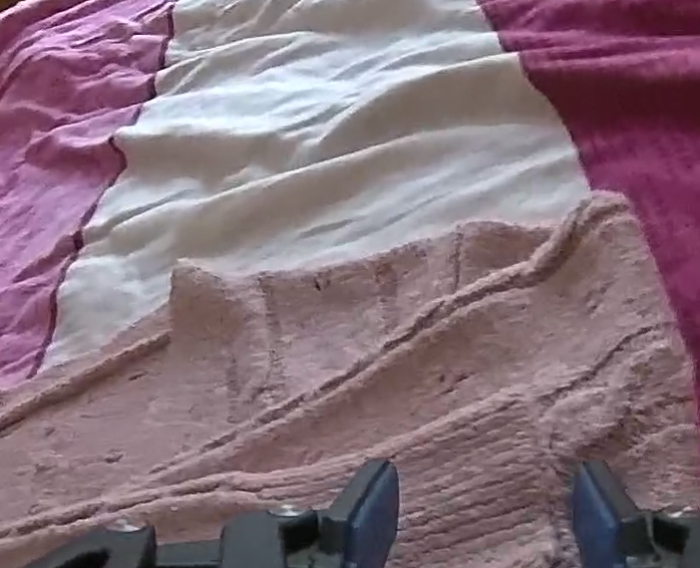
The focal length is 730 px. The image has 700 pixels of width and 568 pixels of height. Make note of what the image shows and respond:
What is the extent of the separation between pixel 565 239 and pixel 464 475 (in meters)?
0.079

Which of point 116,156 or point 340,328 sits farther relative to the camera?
point 116,156

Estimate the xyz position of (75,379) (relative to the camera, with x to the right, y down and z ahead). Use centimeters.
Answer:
(-12.7, 4.2, 32.2)

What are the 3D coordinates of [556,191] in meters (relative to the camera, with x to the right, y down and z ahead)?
(0.076, -0.034, 0.266)

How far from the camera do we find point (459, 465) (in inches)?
7.06

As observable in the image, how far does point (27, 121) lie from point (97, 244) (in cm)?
41.0

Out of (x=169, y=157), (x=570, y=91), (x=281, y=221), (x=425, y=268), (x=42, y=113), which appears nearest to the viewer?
(x=425, y=268)

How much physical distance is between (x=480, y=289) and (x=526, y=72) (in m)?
0.143

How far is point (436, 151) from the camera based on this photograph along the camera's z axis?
324 millimetres

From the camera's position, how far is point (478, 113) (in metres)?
0.326

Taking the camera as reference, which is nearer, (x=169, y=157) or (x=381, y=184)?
(x=381, y=184)

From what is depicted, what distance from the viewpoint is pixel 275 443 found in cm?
22.2

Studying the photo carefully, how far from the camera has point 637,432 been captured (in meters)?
0.159

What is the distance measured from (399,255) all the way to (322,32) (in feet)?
1.073

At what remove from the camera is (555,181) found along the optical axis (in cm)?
27.0

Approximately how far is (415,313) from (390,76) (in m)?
0.214

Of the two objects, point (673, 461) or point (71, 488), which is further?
point (71, 488)

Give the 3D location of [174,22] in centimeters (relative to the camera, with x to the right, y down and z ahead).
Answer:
(-18.8, -26.6, 72.2)

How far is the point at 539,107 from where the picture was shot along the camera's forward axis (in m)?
0.307

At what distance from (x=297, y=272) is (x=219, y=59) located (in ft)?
1.181

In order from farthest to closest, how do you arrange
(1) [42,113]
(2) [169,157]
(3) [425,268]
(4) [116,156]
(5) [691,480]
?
(1) [42,113], (4) [116,156], (2) [169,157], (3) [425,268], (5) [691,480]

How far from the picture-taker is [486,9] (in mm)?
421

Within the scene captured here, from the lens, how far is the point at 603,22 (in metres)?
0.345
